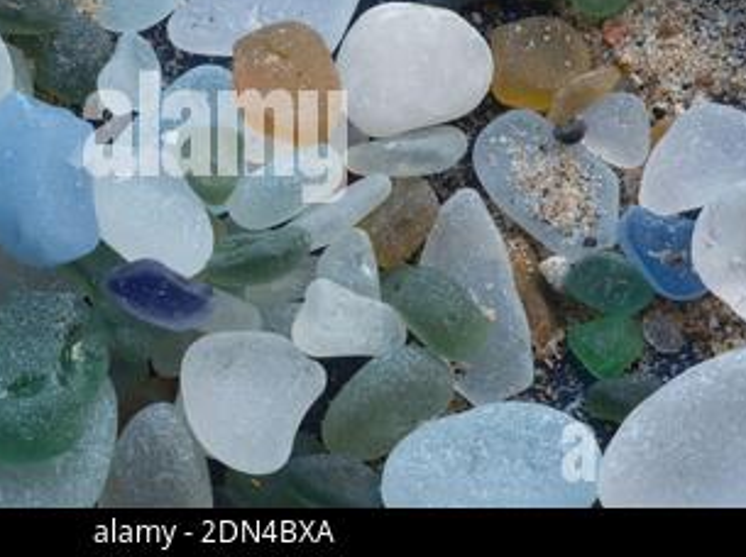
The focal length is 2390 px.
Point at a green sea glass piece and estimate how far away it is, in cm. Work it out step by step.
Position in the image: (35, 379)
Edges: (1, 462), (69, 294)
Span in pixels = √((69 − 1)² + (462 − 294)²) = 181 px
Actual span ≈ 2.3 cm
Distance from the camera = focal length × actual span ÷ span in pixels = 2390 × 2.3 ÷ 181 = 30.4 cm
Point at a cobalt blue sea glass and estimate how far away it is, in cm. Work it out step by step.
Position in the image: (160, 296)
Edges: (108, 277), (209, 313)
Span in pixels = √((209 − 108)² + (313 − 277)²) = 107 px
Actual span ≈ 1.4 cm
Distance from the camera = focal length × actual span ÷ span in pixels = 2390 × 1.4 ÷ 107 = 31.3 cm
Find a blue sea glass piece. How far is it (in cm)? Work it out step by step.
Position in the image: (33, 182)
Edges: (6, 98), (59, 265)
Span in pixels = √((59 − 6)² + (265 − 98)²) = 175 px
Actual span ≈ 2.2 cm
Distance from the camera = focal length × actual span ÷ span in pixels = 2390 × 2.2 ÷ 175 = 30.0 cm
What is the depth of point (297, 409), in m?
0.310
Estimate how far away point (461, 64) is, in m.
0.324
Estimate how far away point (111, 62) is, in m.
0.323
